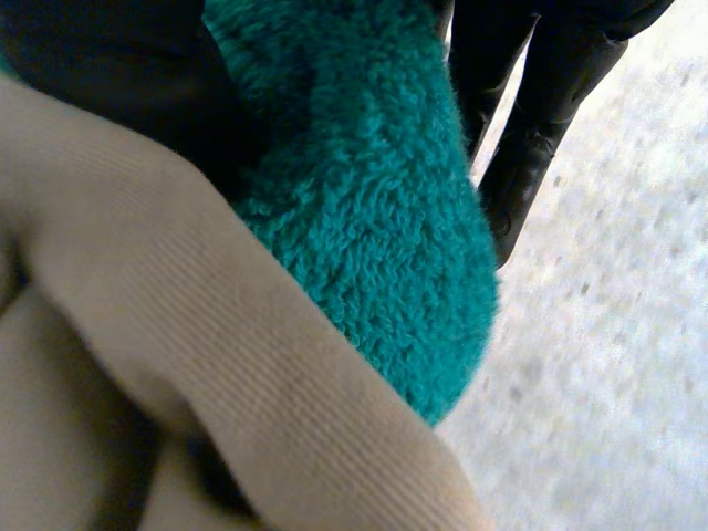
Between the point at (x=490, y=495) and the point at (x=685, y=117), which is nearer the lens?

Of the point at (x=685, y=117) and the point at (x=490, y=495), nearest the camera position is the point at (x=490, y=495).

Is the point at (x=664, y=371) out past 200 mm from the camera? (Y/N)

Y

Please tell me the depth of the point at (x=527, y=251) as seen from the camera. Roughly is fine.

The camera is separated from the point at (x=527, y=251) by 502 mm.

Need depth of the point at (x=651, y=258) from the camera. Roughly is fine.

In camera coordinates, the point at (x=651, y=258) has a depth of 485 mm.

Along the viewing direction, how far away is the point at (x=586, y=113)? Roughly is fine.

The point at (x=586, y=113) has a depth from the camera of 546 mm.

